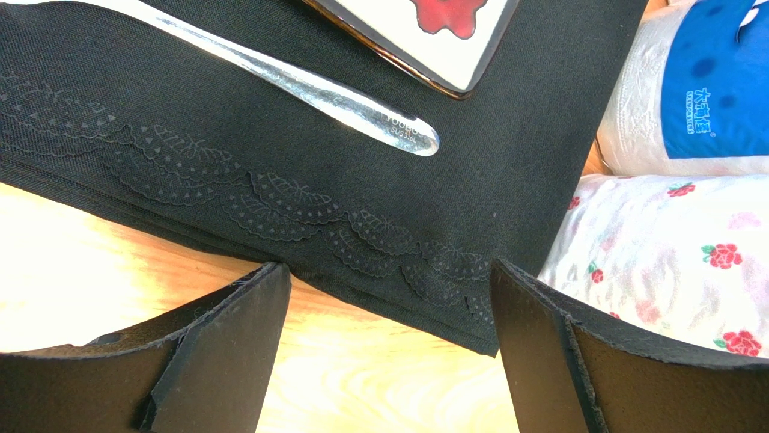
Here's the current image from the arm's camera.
How far must I translate sideways so my jaws align with the fork? Give it in centimetres. Round it.
left: 1
Tell me the along-axis distance from the gripper's tips to the fork. Give it in centimetres. Round it. Just the number.
5
